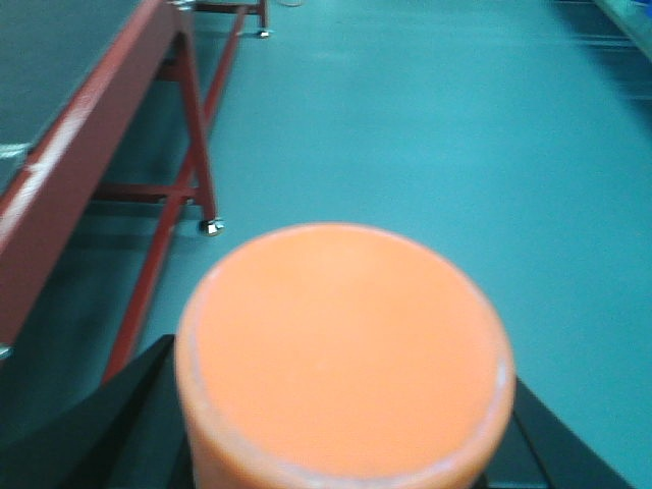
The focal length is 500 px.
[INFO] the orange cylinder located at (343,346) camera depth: 3.4 inches
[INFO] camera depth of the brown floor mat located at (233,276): no brown floor mat visible
